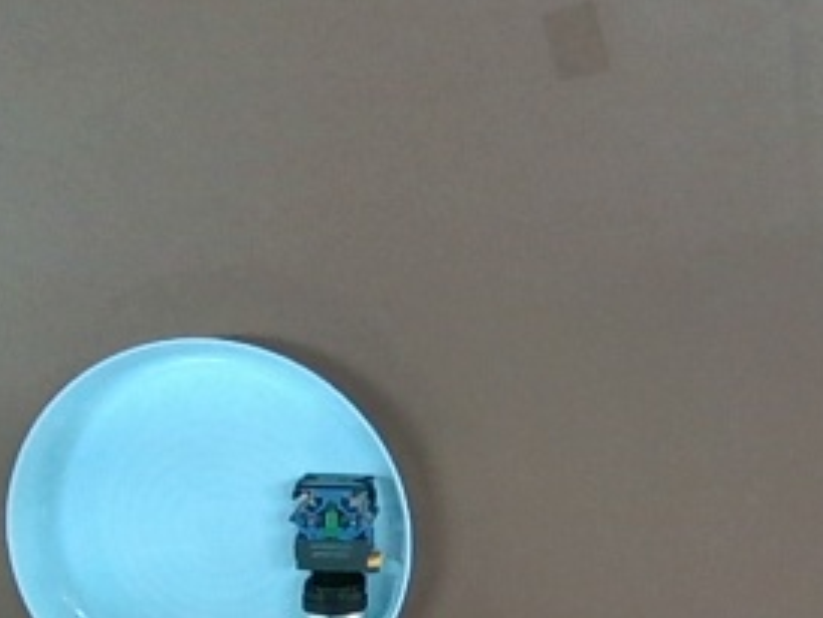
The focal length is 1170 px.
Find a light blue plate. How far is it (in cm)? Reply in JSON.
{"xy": [149, 501], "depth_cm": 54.6}
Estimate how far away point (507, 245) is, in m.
0.523
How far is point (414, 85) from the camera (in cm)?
51.0
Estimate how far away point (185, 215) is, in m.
0.521
